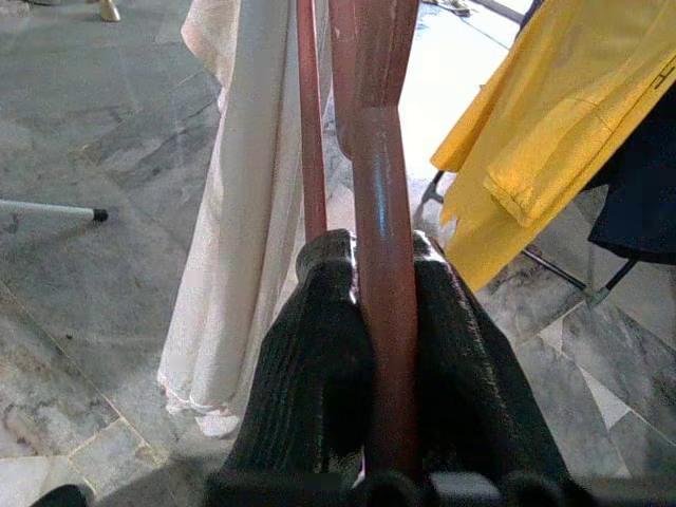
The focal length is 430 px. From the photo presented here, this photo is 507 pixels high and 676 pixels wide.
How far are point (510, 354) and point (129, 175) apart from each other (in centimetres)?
112.8

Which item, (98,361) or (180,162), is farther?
(180,162)

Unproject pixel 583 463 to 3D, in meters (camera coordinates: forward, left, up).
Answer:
(0.852, -0.495, -0.433)

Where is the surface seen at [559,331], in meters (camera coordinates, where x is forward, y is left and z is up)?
(1.055, -0.551, -0.205)

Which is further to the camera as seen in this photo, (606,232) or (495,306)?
(495,306)

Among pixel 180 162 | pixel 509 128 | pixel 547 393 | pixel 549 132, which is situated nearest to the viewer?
pixel 549 132

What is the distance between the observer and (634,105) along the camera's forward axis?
47.4 cm

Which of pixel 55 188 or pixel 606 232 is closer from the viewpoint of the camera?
pixel 606 232

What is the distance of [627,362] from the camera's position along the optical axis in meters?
1.04

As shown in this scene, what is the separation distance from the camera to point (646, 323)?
1.15 meters

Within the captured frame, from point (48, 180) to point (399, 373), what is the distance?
3.759 feet

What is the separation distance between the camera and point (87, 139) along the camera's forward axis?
1072 millimetres

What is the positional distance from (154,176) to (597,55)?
943mm

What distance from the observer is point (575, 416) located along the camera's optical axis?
0.91m

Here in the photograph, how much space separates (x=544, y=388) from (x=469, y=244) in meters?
0.43

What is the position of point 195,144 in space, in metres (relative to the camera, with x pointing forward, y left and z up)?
(1.162, 0.391, 0.288)

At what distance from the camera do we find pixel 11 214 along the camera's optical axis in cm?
89.2

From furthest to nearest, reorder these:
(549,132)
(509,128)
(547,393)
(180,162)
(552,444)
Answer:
(180,162) > (547,393) > (509,128) > (549,132) > (552,444)

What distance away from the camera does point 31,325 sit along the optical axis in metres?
0.77

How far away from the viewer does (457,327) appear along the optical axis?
0.202 ft

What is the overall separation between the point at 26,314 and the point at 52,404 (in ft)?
0.62

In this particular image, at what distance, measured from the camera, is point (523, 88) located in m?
0.68

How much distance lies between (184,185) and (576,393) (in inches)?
41.22
